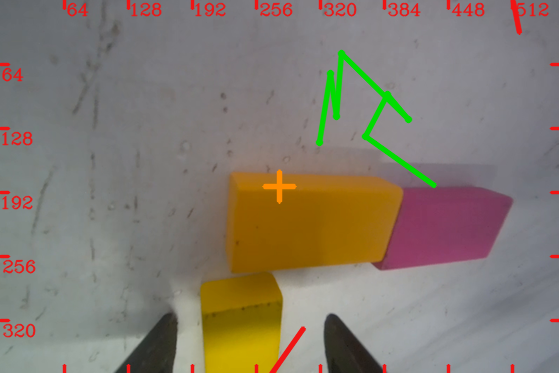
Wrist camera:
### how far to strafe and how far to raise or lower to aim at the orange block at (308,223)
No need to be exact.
2 cm to the right, 4 cm up

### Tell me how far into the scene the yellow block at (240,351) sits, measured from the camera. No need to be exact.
Approx. 9 cm

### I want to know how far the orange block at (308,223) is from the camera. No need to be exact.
Approx. 8 cm

